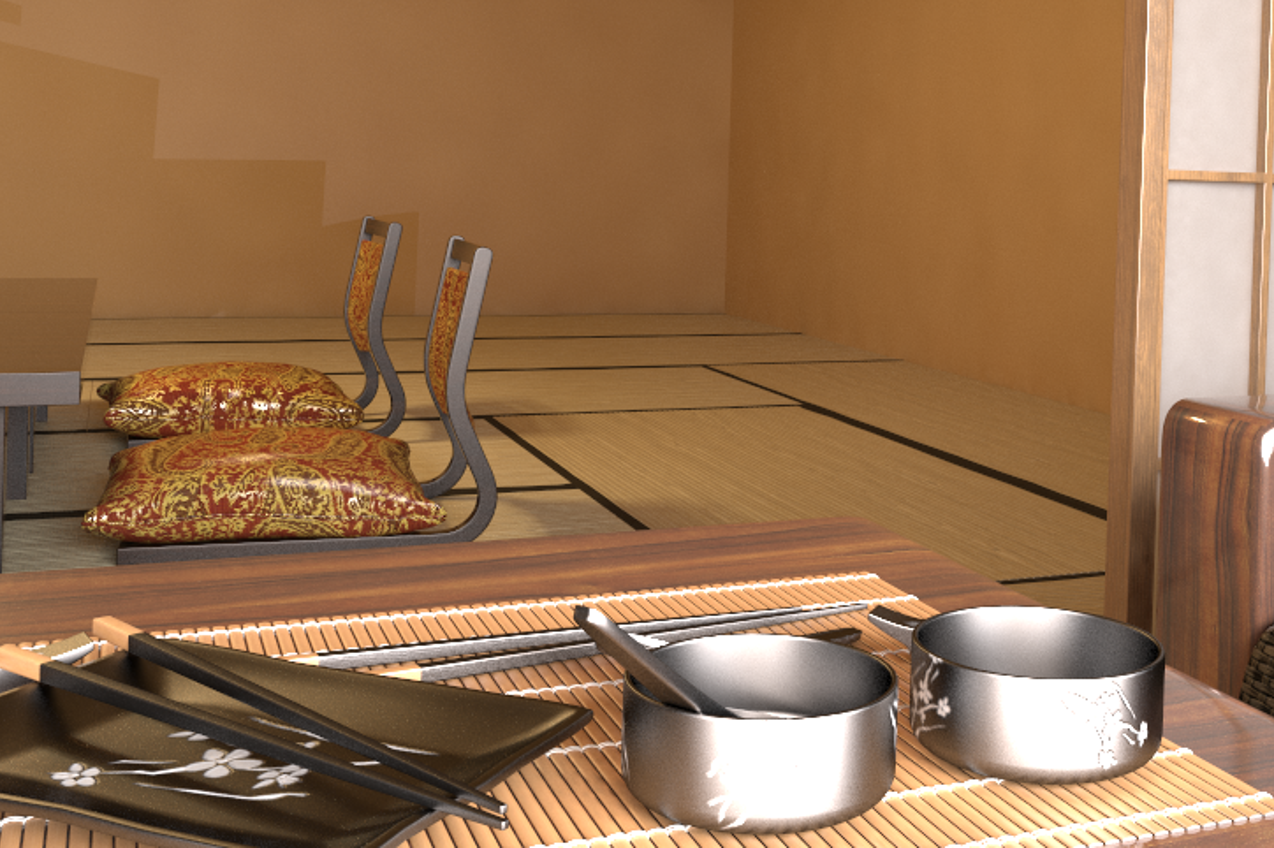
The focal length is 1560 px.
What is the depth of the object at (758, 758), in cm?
47.8
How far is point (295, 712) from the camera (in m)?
0.49
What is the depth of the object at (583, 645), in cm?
62.1
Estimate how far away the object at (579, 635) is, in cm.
62.3
